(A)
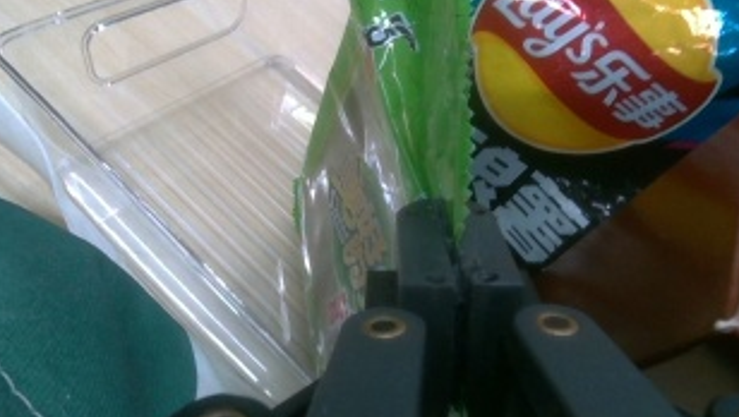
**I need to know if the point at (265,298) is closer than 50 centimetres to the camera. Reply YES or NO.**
YES

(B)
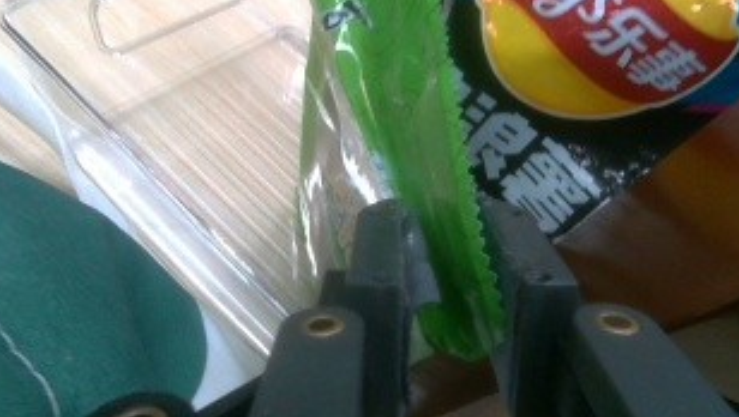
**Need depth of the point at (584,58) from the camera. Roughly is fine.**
13 centimetres

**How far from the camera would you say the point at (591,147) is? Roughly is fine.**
14 centimetres

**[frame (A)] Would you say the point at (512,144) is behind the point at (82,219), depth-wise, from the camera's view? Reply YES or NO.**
NO

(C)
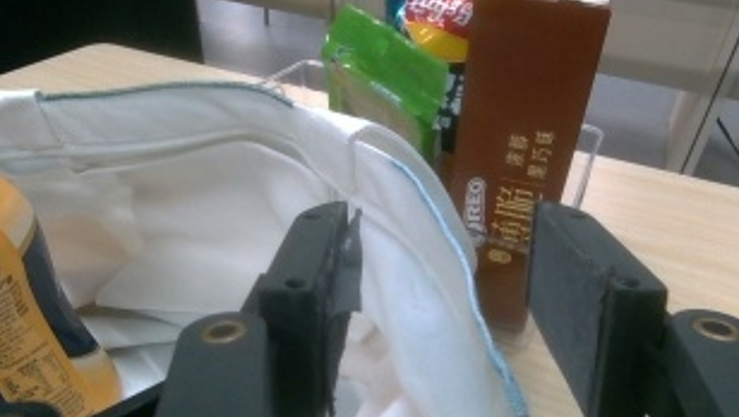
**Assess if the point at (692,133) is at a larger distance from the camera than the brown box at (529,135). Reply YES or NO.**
YES

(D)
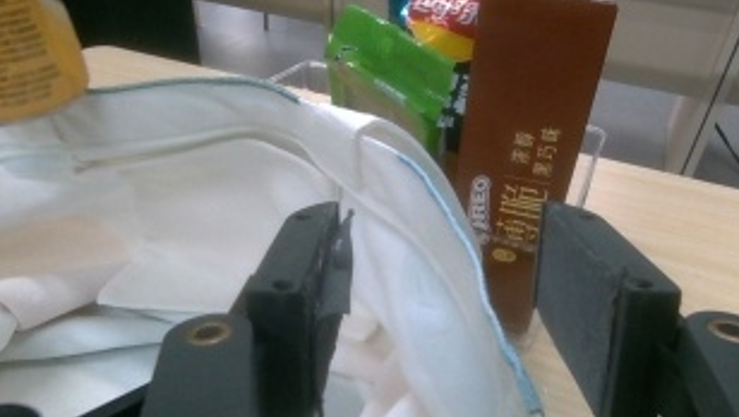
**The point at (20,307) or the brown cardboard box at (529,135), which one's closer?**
the brown cardboard box at (529,135)

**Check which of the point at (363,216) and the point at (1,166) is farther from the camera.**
the point at (1,166)

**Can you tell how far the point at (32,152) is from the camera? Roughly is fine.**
27 centimetres

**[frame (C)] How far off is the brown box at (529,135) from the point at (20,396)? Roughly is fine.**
24 centimetres

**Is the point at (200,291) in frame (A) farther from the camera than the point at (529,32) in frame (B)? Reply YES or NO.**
YES

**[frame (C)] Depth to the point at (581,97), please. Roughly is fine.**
21 centimetres

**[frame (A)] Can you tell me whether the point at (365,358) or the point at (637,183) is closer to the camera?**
the point at (365,358)

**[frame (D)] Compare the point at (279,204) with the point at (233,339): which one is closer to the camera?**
the point at (233,339)

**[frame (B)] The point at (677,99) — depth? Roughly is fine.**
12 centimetres

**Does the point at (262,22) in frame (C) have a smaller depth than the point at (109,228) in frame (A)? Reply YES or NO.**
NO

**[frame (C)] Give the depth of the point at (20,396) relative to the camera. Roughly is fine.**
22 centimetres

